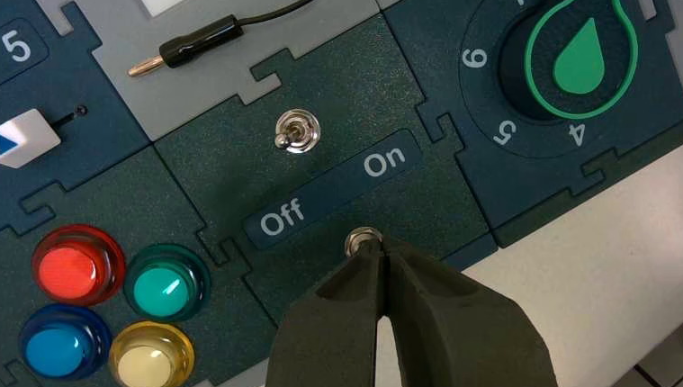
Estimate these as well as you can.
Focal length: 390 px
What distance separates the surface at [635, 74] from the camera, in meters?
0.150 m
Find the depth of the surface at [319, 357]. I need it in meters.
0.070 m
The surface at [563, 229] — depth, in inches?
10.0 in
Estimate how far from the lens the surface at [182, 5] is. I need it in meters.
0.136 m
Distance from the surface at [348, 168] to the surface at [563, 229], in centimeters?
18.1 cm
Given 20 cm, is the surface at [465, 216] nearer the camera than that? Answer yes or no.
yes
